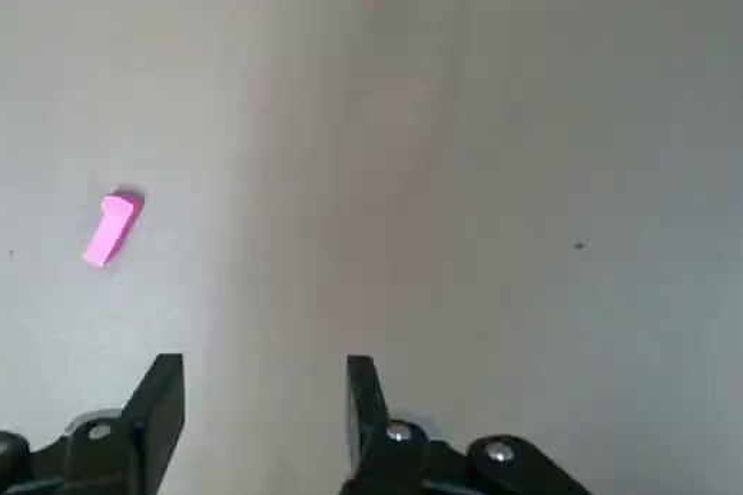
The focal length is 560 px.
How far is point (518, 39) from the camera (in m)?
0.271
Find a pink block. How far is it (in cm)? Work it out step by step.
Position in the image: (119, 206)
Endpoints: (92, 264), (127, 194)
Size in the image = sqrt((127 - 92)**2 + (264 - 194)**2) = 78 px
True size ~ 4.0 cm
Distance = focal length * true size / size in the image = 560 * 4.0 / 78 = 28.7 cm
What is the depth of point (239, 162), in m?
0.282
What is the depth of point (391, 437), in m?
0.104
